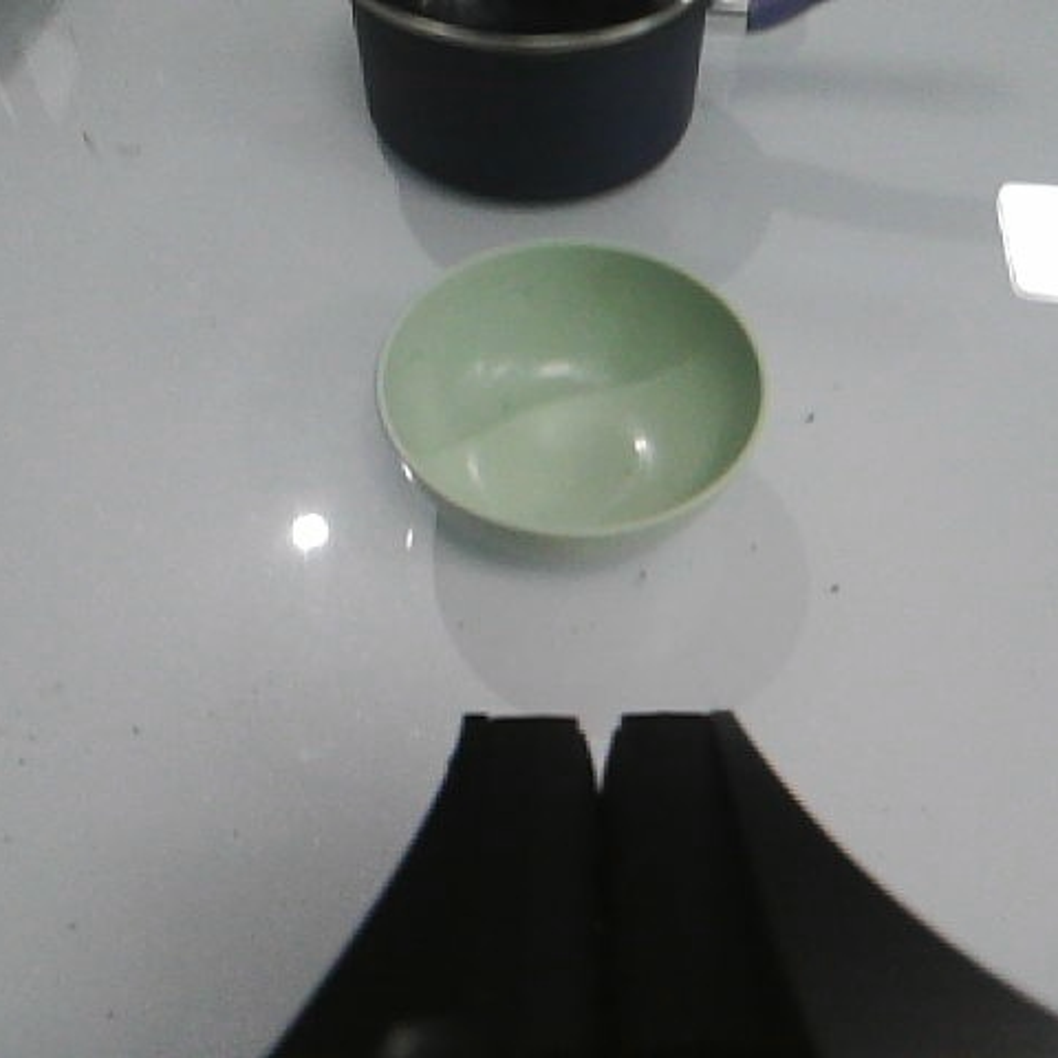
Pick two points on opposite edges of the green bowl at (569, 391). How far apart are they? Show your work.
Actual size: about 13.3 cm
Opposite edges: (378, 391), (761, 391)
Apparent size = 761 - 378 = 383 px
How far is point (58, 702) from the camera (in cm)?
35.8
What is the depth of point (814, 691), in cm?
35.9
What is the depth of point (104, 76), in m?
0.546
